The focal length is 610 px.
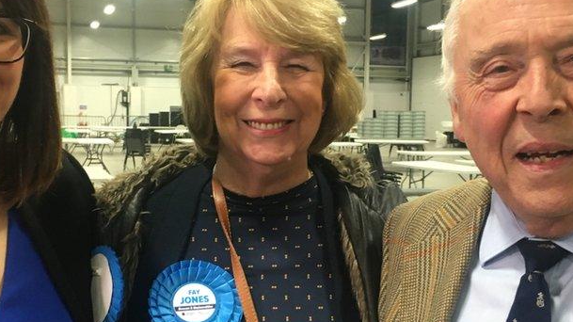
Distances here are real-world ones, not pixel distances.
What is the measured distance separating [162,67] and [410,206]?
19.3m

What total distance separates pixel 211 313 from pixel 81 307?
0.96 feet

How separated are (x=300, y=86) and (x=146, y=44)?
19.2 metres

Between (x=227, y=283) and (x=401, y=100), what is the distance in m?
20.7

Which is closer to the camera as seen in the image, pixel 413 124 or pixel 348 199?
pixel 348 199

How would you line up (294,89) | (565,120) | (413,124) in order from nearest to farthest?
(565,120)
(294,89)
(413,124)

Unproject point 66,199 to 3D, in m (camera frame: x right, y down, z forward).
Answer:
(-0.54, 0.09, 1.48)

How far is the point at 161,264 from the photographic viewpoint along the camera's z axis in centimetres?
155

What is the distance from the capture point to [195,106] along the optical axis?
5.40 feet

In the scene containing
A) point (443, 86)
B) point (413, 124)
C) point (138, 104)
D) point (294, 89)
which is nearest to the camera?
point (443, 86)

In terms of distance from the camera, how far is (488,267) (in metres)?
1.26

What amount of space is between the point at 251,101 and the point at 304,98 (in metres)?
0.13

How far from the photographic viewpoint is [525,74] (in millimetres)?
1063

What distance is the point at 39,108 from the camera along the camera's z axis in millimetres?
1389

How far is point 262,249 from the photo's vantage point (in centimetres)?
155

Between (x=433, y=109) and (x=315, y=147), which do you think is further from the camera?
(x=433, y=109)

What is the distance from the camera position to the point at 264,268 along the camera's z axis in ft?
5.00

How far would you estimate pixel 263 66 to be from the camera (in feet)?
4.95

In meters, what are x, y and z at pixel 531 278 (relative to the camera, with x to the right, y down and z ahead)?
(0.45, 0.22, 1.13)

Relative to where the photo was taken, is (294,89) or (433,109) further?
(433,109)

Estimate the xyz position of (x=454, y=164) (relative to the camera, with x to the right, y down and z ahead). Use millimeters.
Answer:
(2198, 42, 7955)

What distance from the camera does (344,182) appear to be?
5.52ft

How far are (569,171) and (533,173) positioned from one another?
57mm
